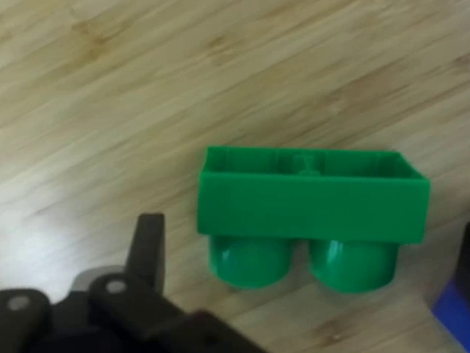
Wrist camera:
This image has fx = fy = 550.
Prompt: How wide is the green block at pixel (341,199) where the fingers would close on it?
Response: 3.6 cm

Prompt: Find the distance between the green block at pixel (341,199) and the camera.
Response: 13.9 cm

